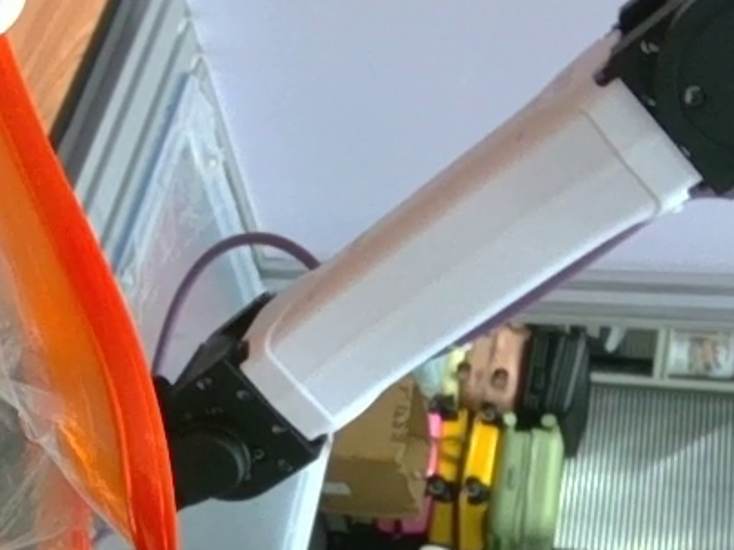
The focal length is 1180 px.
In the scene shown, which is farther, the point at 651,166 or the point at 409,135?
the point at 409,135

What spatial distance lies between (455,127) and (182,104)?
0.186 m

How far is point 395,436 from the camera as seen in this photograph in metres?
3.892

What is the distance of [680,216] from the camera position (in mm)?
881

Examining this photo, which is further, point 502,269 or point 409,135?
point 409,135

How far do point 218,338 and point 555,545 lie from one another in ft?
12.865

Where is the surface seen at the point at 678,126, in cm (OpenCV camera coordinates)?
(10.0, -4.7, 42.1)

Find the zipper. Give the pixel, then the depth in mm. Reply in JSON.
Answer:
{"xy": [55, 235], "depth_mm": 142}

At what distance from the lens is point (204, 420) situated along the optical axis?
1.705 ft

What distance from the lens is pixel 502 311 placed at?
480 millimetres

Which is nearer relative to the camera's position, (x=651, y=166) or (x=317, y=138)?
(x=651, y=166)

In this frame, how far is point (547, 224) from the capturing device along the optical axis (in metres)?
0.455

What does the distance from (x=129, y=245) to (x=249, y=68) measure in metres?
0.176

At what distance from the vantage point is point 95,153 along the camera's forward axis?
64.5 cm

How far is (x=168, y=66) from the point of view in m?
0.740

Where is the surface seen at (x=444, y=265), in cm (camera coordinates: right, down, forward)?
(2.8, -0.2, 47.3)

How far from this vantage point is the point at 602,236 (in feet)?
1.487

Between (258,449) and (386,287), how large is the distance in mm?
97
